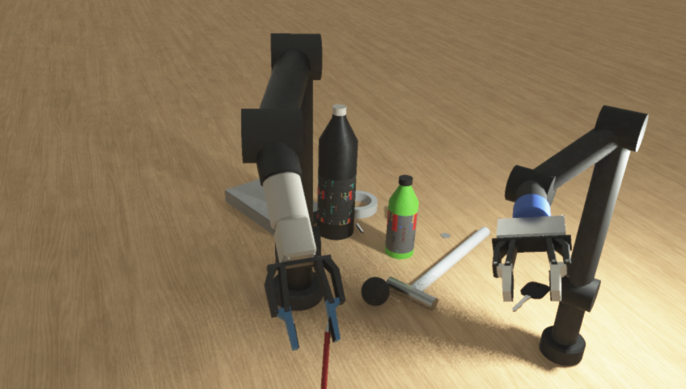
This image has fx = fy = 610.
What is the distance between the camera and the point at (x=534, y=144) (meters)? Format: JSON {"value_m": 2.0}
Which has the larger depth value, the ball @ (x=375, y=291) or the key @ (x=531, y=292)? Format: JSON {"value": "ball"}
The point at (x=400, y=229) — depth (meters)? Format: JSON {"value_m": 1.3}
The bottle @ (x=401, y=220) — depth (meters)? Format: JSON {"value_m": 1.3}
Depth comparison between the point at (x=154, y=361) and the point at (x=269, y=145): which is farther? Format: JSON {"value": "point at (x=154, y=361)"}
